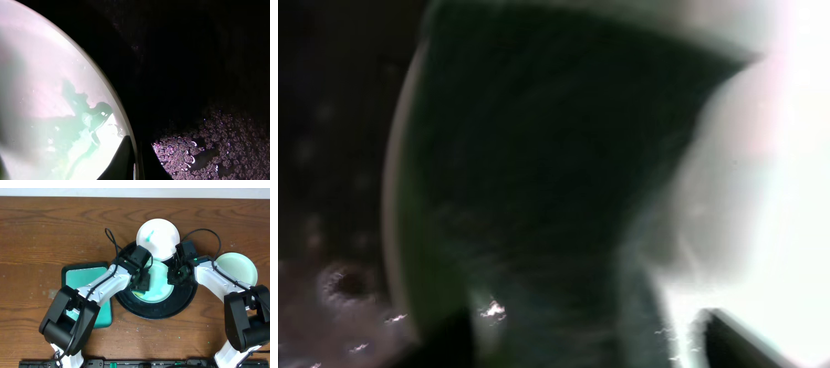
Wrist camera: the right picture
(1) How should the TCP move, along its own three axes, to reach the dark teal sponge at [554, 198]? Tell me briefly.
Solution: The dark teal sponge at [554, 198] is 0.009 m left, 0.029 m up and 0.018 m forward.
